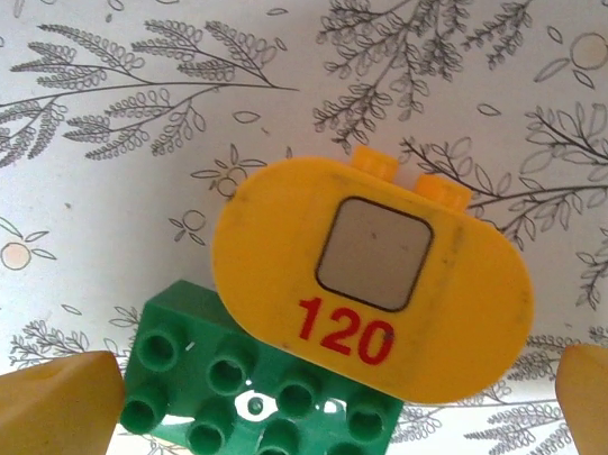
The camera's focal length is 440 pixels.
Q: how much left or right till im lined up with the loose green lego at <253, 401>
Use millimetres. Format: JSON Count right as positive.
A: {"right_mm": -20}
